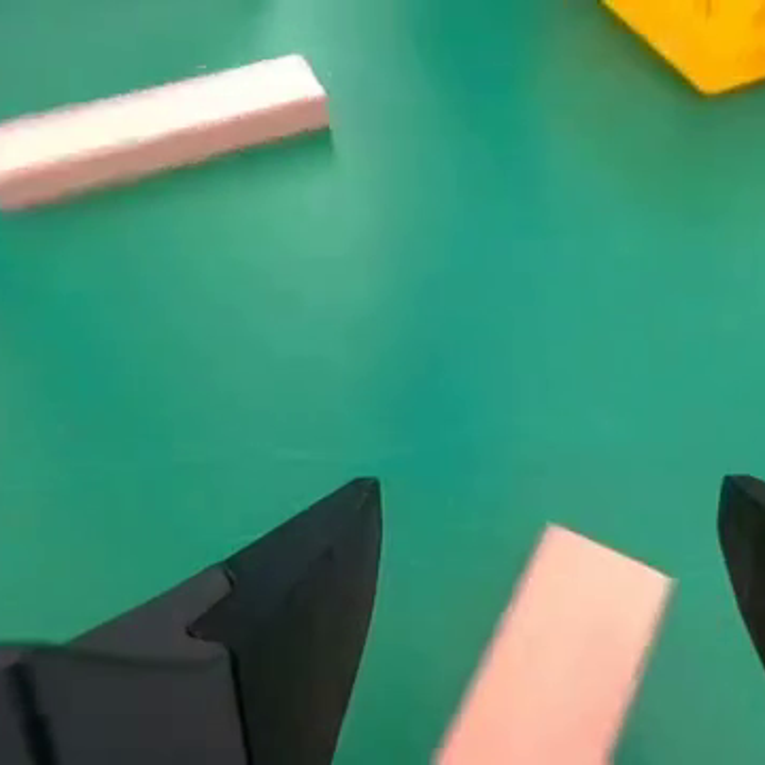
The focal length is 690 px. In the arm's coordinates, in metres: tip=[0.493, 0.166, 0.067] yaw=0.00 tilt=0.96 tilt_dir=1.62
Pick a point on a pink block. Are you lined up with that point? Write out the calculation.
Pink block: pixel (555, 651)
Where the gripper would land if lowered vertically: (547, 622)
Offset right in the image ≈ 0.001 m
Offset up in the image ≈ -0.007 m
Image right, in the arm's axes = (cos(yaw), sin(yaw)) = (cos(0.00), sin(0.00)) = (1.000, 0.000)
Image up, in the arm's axes = (-sin(yaw), cos(yaw)) = (0.000, 1.000)
Move = offset right × image right + offset up × image up = 0.001 × (1.000, 0.000) + (-0.007) × (0.000, 1.000) = (0.001, -0.007) m
New position = tip + move = (0.493, 0.166) + (0.001, -0.007) = (0.494, 0.159) m
Distance to move = √(0.001² + (-0.007)²) = 0.007 m
Lined up (within 0.02 m)? 0.007 < 0.02, so yes
